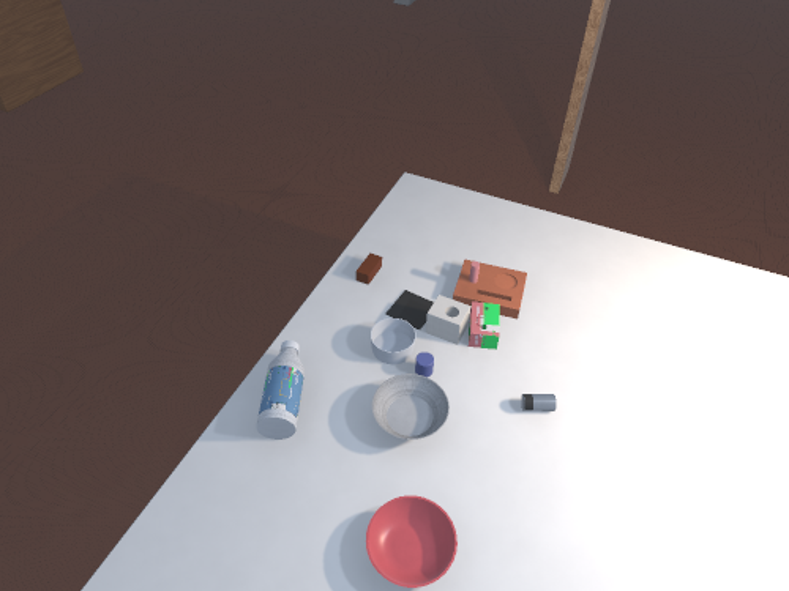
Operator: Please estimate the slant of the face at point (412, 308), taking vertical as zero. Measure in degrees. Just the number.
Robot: 90
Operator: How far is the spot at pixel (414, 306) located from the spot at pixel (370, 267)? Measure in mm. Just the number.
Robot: 118
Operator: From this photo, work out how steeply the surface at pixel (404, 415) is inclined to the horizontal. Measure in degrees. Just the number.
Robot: 0
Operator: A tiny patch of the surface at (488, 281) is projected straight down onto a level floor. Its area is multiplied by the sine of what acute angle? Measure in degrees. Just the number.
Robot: 89
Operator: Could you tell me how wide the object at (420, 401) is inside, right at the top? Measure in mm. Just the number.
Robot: 115
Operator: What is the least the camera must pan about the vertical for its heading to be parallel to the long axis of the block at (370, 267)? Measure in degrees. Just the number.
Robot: 24
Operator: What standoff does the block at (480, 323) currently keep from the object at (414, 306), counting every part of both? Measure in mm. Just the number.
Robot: 59
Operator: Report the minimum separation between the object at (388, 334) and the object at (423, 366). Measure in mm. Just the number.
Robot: 18
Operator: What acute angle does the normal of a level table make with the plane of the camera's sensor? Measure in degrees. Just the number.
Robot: 46
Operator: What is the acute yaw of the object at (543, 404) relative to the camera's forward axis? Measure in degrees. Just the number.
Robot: 88
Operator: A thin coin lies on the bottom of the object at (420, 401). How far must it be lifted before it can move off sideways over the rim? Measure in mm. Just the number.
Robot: 28
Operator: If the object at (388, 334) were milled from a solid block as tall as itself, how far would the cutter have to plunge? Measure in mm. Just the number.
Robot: 30
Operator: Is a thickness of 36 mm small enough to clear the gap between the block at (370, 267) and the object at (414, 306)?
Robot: Yes.
